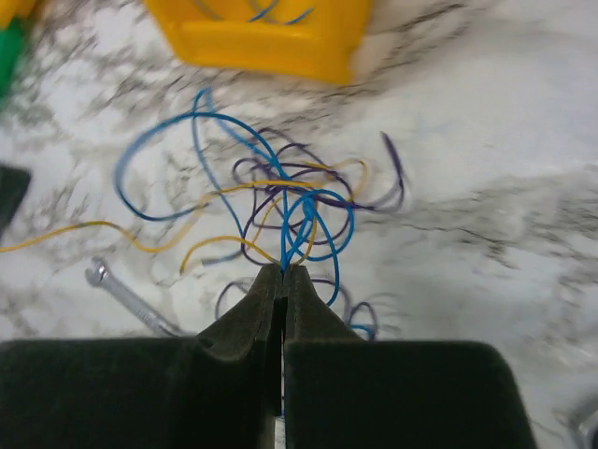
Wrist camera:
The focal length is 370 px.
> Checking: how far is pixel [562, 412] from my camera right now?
It's about 16.1 cm away.
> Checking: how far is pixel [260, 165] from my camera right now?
It's about 23.8 cm away.
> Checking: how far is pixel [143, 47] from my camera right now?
It's about 29.1 cm away.
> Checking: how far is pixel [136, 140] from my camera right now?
It's about 29.5 cm away.
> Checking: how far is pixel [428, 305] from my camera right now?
It's about 18.9 cm away.
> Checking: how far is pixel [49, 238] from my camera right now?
It's about 35.5 cm away.
